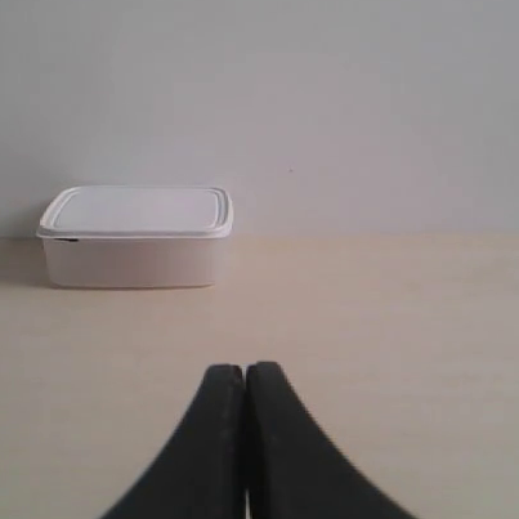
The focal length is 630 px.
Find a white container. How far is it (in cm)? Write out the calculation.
Position in the image: (111, 236)
Edges: (39, 236), (228, 236)
Apparent span = 228 - 39 = 189 px
Real span ~ 17.7 cm
Depth = focal length * real span / apparent span = 630 * 17.7 / 189 = 59.0 cm
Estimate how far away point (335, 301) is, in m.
0.60
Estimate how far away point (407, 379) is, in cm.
48.8
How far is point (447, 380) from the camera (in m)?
0.49
